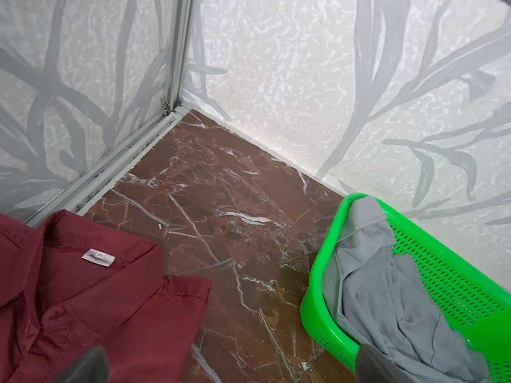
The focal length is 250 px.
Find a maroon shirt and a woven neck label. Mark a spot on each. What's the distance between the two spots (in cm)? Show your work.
Maroon shirt: pixel (11, 305), depth ≈ 25.3 cm
Woven neck label: pixel (97, 257), depth ≈ 31.5 cm
Gap across the image ≈ 6.4 cm
Depth gap = 31.5 - 25.3 = 6.2 cm
Total distance = √(gap across the image² + depth gap²) = √(6.4² + 6.2²) = 8.9 cm
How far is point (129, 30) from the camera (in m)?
0.400
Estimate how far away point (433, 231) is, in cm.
59.4
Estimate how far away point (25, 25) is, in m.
0.264
